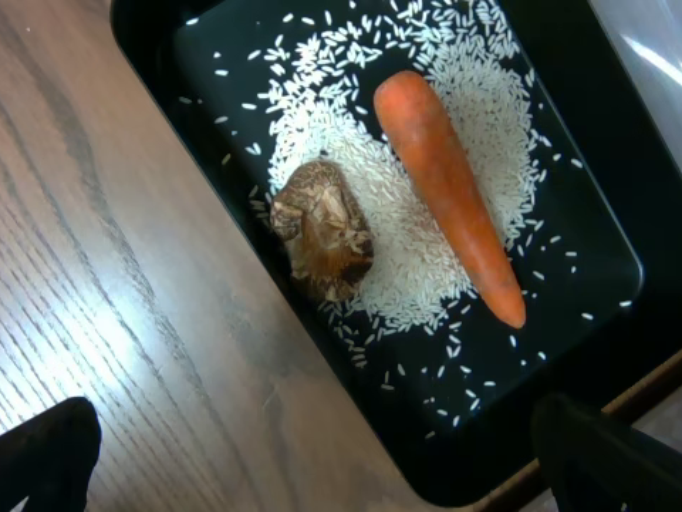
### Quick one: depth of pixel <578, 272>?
26 centimetres

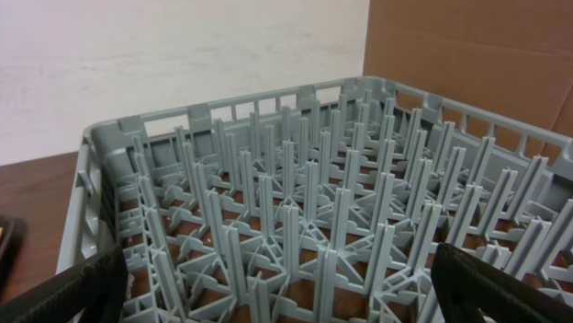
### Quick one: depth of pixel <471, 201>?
28 centimetres

